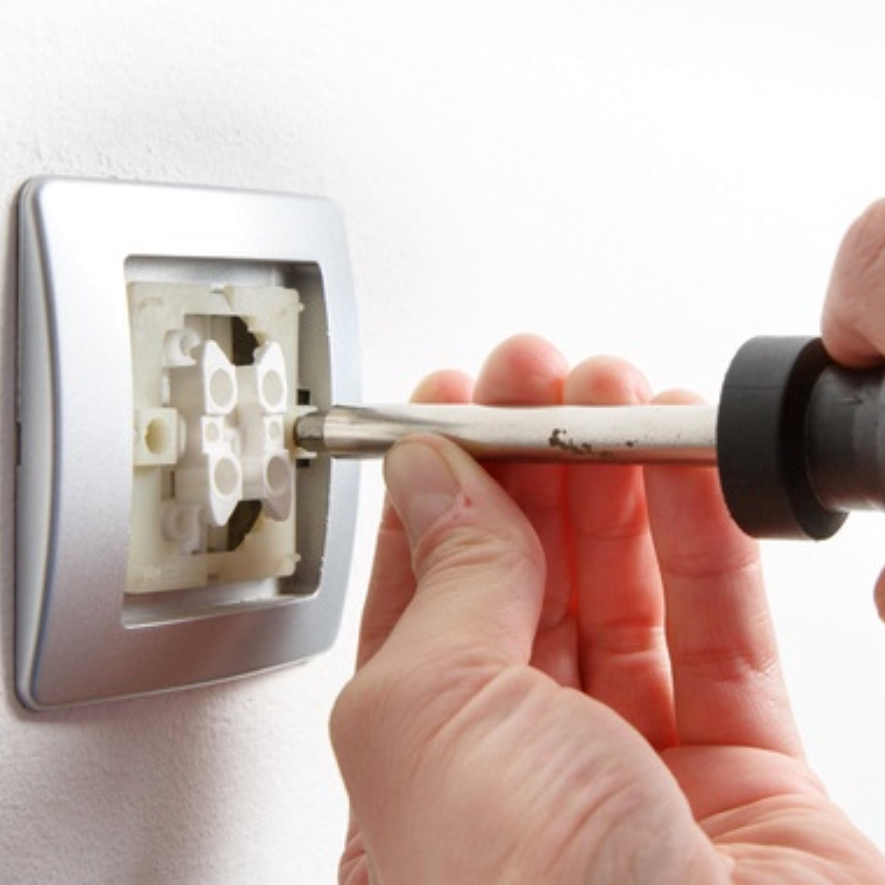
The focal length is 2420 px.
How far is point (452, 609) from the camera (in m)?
0.41
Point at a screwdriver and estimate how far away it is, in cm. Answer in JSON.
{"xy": [758, 441], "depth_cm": 37.1}
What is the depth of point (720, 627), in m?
0.48
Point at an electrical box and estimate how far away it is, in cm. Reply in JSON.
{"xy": [173, 436], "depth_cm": 41.4}
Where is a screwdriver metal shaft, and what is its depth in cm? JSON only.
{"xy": [525, 429], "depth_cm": 41.5}
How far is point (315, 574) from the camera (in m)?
0.45
